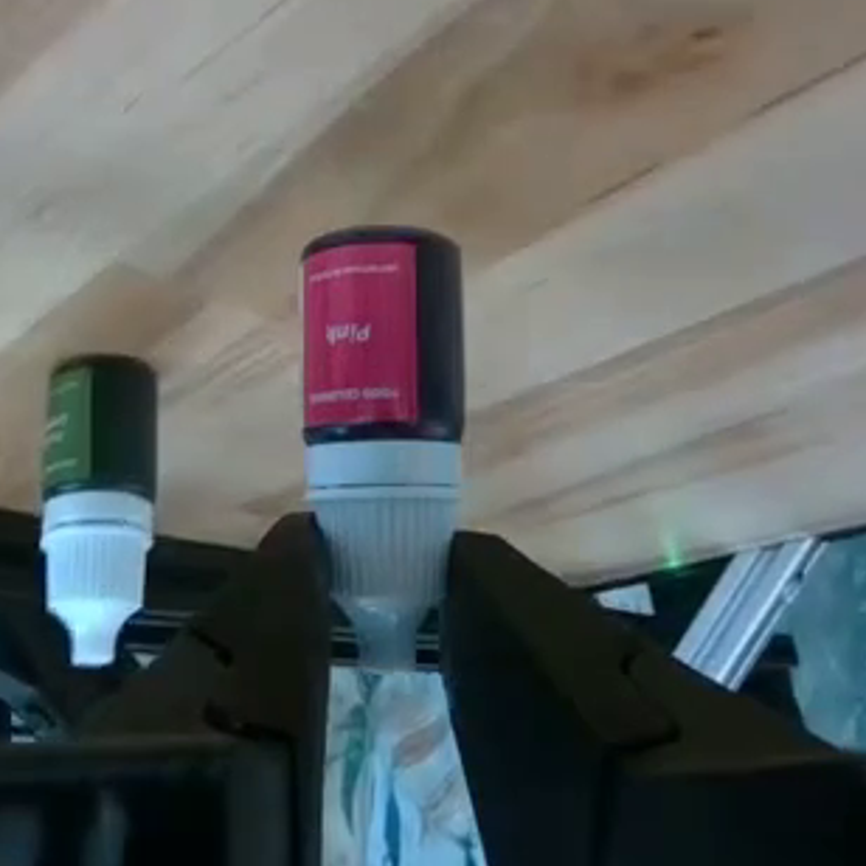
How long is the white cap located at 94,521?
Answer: ~0.027 m
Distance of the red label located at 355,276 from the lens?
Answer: ~0.098 m
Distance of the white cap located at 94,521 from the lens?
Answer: ~0.143 m
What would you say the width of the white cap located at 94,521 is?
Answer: ~0.015 m
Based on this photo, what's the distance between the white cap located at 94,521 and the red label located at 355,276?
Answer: ~0.067 m
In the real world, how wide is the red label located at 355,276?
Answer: ~0.012 m
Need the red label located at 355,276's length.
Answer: ~0.019 m
